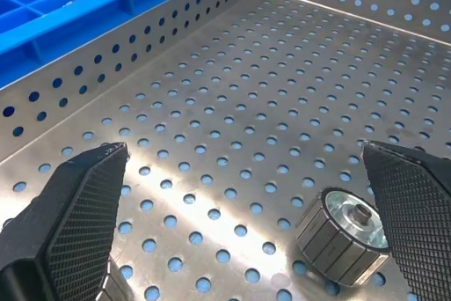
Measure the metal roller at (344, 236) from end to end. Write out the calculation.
Real size ≈ 3.7 cm
Opposite edges: (319, 271), (368, 204)
Size in pixels = √((368 − 319)² + (271 − 204)²) = 83 px
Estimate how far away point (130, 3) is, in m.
0.247
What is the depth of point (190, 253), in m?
0.165
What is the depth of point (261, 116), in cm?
23.9
